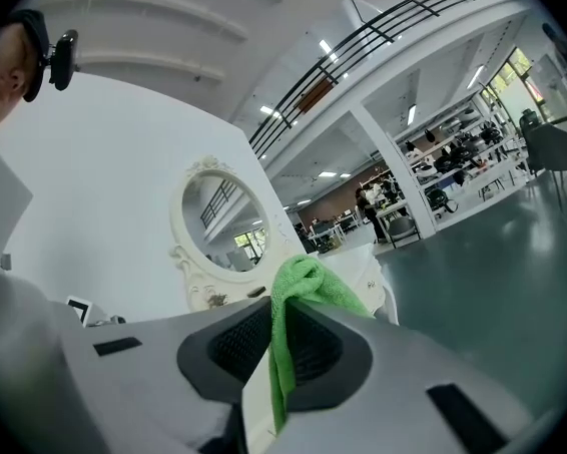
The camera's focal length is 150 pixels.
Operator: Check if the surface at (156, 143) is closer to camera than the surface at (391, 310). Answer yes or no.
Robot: yes
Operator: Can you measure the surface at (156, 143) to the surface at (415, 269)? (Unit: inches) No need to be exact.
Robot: about 101 in
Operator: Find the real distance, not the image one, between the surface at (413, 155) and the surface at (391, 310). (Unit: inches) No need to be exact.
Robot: about 87 in
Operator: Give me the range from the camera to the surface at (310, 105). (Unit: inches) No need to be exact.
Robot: about 97 in
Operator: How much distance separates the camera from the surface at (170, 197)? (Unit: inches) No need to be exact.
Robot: about 24 in
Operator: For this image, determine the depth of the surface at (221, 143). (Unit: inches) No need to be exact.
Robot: about 38 in
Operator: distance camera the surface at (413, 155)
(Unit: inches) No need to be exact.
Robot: about 67 in
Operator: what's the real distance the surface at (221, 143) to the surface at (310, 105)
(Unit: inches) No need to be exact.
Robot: about 100 in
